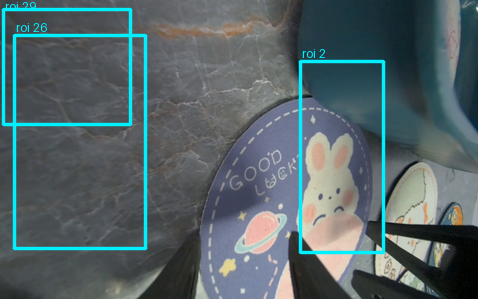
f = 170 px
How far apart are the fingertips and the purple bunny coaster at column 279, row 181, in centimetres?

4.5 cm

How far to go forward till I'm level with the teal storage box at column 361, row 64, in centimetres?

1.6 cm

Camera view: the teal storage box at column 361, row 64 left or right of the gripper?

right

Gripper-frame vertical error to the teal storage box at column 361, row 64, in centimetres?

up: 8.5 cm

